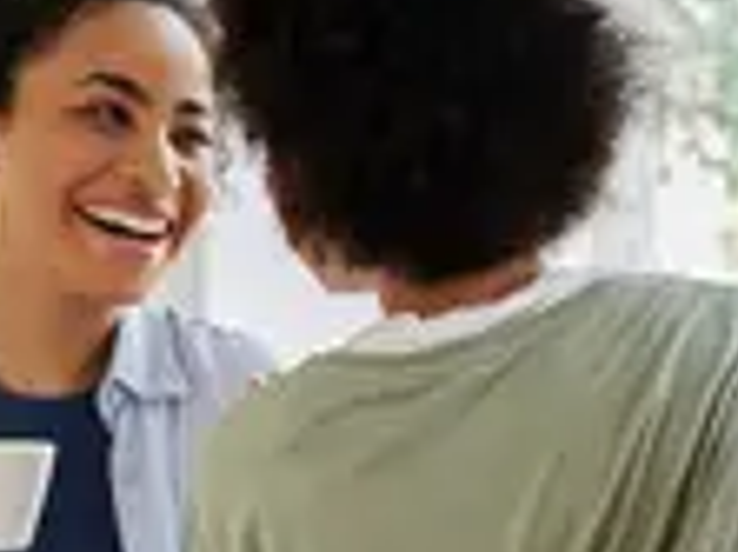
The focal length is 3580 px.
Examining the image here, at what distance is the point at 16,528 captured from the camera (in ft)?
5.94

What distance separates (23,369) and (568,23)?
0.46 m

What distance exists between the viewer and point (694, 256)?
313 centimetres

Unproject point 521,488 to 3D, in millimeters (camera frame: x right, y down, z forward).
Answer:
(68, 95, 1608)

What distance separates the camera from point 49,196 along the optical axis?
2.02m

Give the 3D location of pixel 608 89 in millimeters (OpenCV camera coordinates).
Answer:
(115, -90, 1752)

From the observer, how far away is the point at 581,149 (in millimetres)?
1734

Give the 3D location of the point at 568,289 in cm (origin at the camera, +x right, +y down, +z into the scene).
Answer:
(9, 1, 166)

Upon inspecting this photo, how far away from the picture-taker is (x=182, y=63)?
2.06 metres

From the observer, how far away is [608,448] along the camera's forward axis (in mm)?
1591

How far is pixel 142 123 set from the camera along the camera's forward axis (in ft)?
6.68

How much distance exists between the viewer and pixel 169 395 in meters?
2.05

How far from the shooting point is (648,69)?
183 cm
